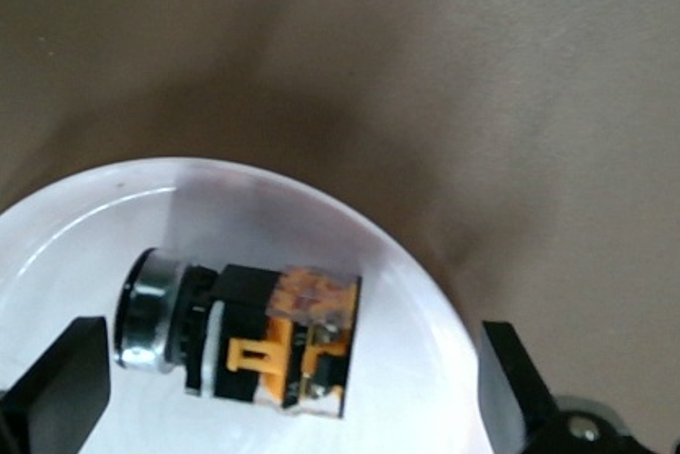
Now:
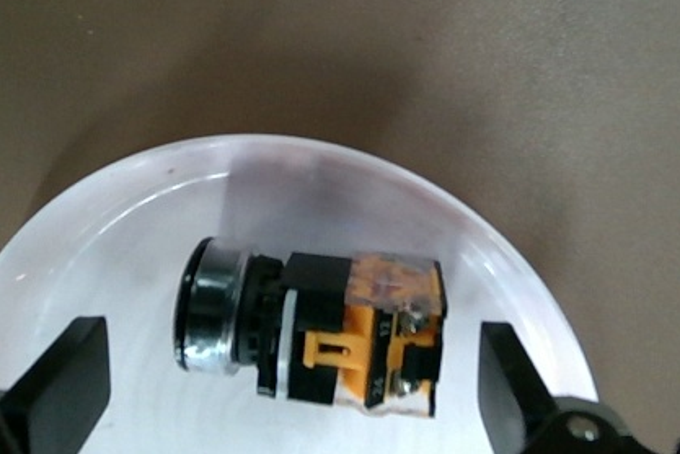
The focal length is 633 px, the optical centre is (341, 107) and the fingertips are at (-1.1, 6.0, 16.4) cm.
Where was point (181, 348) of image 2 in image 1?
[119, 349]
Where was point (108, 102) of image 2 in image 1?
[66, 118]
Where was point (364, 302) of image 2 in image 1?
[283, 315]
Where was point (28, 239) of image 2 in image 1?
out of view
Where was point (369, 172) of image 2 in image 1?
[299, 195]
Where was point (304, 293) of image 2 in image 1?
[230, 304]
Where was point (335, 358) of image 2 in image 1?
[256, 363]
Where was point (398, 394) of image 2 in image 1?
[312, 397]
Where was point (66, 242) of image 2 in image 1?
[21, 247]
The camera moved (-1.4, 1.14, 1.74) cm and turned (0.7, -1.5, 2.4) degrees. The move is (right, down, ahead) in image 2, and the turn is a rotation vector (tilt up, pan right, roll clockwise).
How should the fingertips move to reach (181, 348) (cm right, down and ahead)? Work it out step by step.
Same point in image 1: (119, 349)
Lens distortion: small
With the camera's turn undone = (119, 349) rotated by (-0.7, 1.5, -2.4) degrees = (147, 365)
Shift in x = 147 - 181 = -34 px
Pixels from centre = 147 - 341 = -194 px
Depth = (focal length × move right - pixels from centre × move ahead) / shift = (633 × (-1.4) - (-194) × 1.74) / (-34) = (-886.2 - (-337.56)) / (-34) = -548.64 / (-34) = 16.1 cm
Right of the camera = (x - centre x) × depth / focal length = (181 - 341) × 16.1 / 633 = -4.1 cm
Down from the camera = (y - centre y) × depth / focal length = (348 - 107) × 16.1 / 633 = 6.1 cm
Offset = (right, down, depth) - fingertips = (-4.1, 6.1, 16.1) - (-1.1, 6.0, 16.4) = (-3.0, 0.1, -0.3) cm
Is that point where the fingertips would close? maybe
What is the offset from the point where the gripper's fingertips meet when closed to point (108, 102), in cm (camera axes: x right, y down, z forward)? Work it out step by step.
Same point in image 1: (66, 118)
Lens distortion: small
With the camera's turn undone = (66, 118) rotated by (-0.7, 1.5, -2.4) degrees = (86, 137)
Shift in y = 137 - 102 = 35 px
Pixels from centre = 137 - 107 = 30 px
Depth = (focal length × move down - pixels from centre × move ahead) / shift = (633 × 1.14 - 30 × 1.74) / 35 = (721.62 - 52.2) / 35 = 669.42 / 35 = 19.1 cm
Right of the camera = (x - centre x) × depth / focal length = (108 - 341) × 19.1 / 633 = -7.0 cm
Down from the camera = (y - centre y) × depth / focal length = (102 - 107) × 19.1 / 633 = -0.2 cm
Offset = (right, down, depth) - fingertips = (-7.0, -0.2, 19.1) - (-1.1, 6.0, 16.4) = (-5.9, -6.2, 2.7) cm
Is that point where the fingertips would close? no
